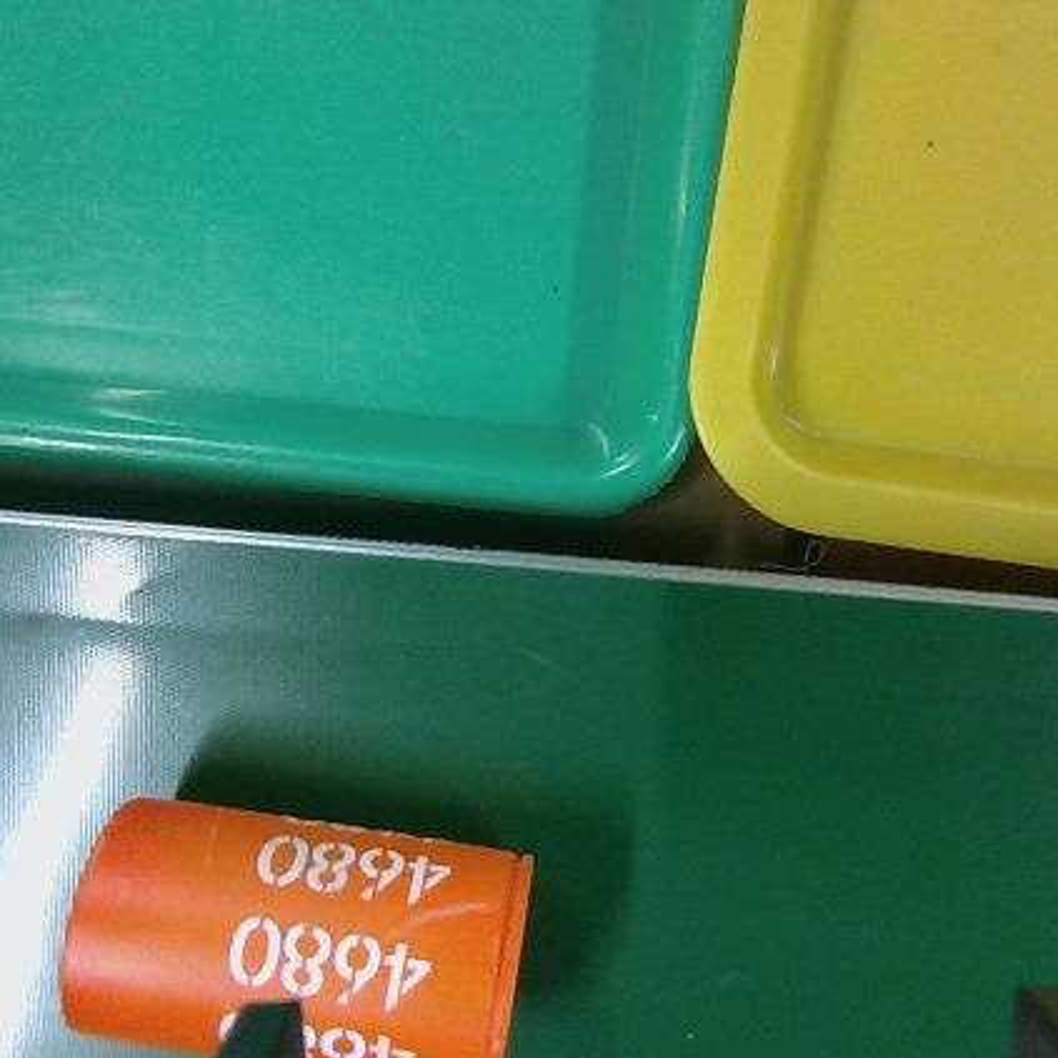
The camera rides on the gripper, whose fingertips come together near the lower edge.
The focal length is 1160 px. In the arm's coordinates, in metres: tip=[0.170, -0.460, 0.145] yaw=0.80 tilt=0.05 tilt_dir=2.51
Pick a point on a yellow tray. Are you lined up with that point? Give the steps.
Yellow tray: pixel (1029, 311)
Spot straight below the gripper: (627, 857)
Error right in the picture ~ 0.106 m
Error up in the picture ~ 0.120 m
Picture right, in the arm's axes = (cos(yaw), sin(yaw)) = (cos(0.80), sin(0.80)) = (0.697, 0.717)
Picture up, in the arm's axes = (-sin(yaw), cos(yaw)) = (-0.717, 0.697)
Move = error right * picture right + error up * picture up = 0.106 * (0.697, 0.717) + 0.120 * (-0.717, 0.697) = (-0.012, 0.160) m
Goal = tip + move = (0.170, -0.460) + (-0.012, 0.160) = (0.158, -0.300) m
Distance to move = sqrt((-0.012)**2 + 0.160**2) = 0.160 m
Lined up (within 0.02 m)? 0.160 >= 0.02, so no
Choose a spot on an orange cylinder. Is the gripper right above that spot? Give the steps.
Orange cylinder: pixel (213, 911)
Spot straight below the gripper: (627, 857)
Error right in the picture ~ -0.076 m
Error up in the picture ~ 0.000 m
Picture right, in the arm's axes = (cos(yaw), sin(yaw)) = (cos(0.80), sin(0.80)) = (0.697, 0.717)
Picture up, in the arm's axes = (-sin(yaw), cos(yaw)) = (-0.717, 0.697)
Move = error right * picture right + error up * picture up = -0.076 * (0.697, 0.717) + 0.000 * (-0.717, 0.697) = (-0.053, -0.054) m
Goal = tip + move = (0.170, -0.460) + (-0.053, -0.054) = (0.117, -0.514) m
Distance to move = sqrt((-0.053)**2 + (-0.054)**2) = 0.076 m
Lined up (within 0.02 m)? 0.076 >= 0.02, so no
